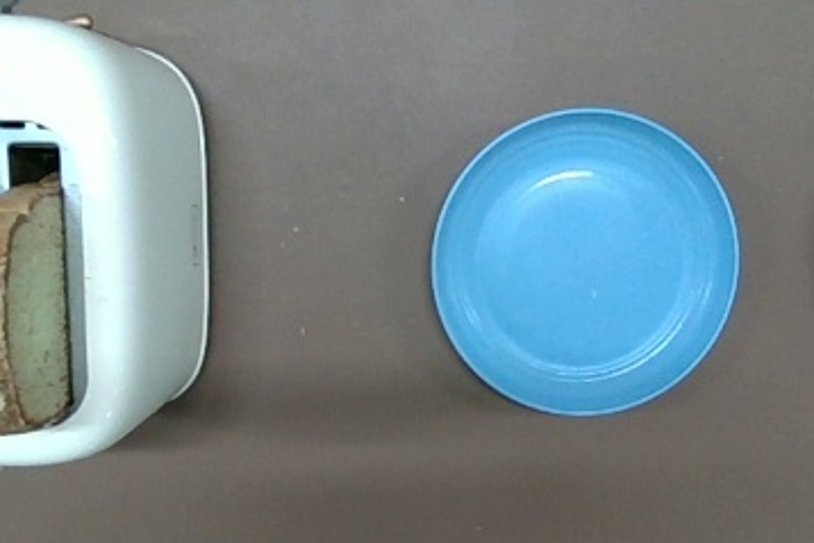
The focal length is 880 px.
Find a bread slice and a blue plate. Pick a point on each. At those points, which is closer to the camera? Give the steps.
Bread slice: pixel (12, 266), depth: about 36.4 cm
Blue plate: pixel (587, 255), depth: about 58.6 cm
Depths: 36.4 < 58.6
Answer: bread slice
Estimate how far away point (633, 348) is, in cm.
59.4
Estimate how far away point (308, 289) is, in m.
0.59
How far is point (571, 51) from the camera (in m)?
0.57
